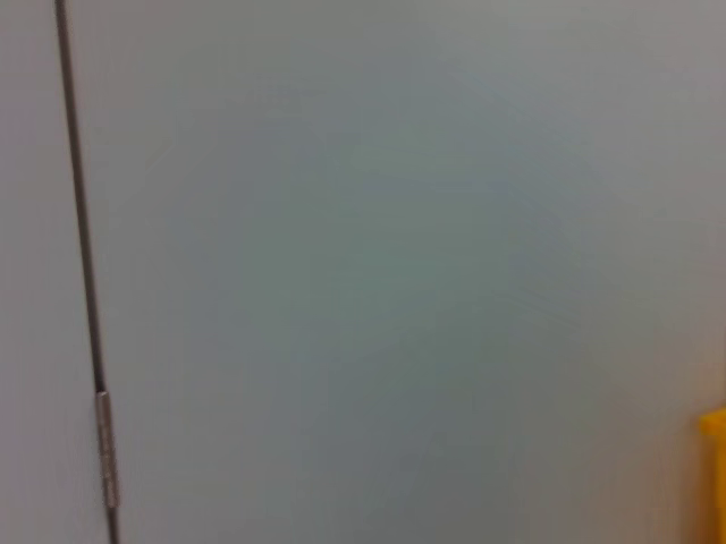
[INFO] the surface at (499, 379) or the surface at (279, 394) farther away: surface at (499, 379)
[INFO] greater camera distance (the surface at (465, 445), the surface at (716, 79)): surface at (716, 79)
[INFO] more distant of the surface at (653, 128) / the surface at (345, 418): surface at (653, 128)
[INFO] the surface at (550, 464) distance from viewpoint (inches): 15.4
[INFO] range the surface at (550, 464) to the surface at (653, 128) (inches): 8.1
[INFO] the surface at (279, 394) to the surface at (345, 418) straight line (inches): 1.4
